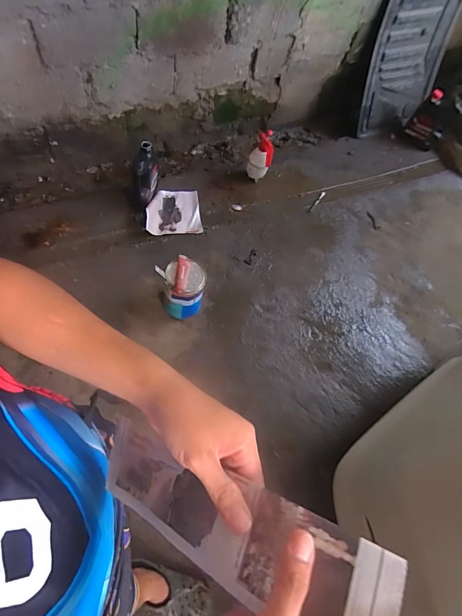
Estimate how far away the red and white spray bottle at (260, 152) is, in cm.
180.4
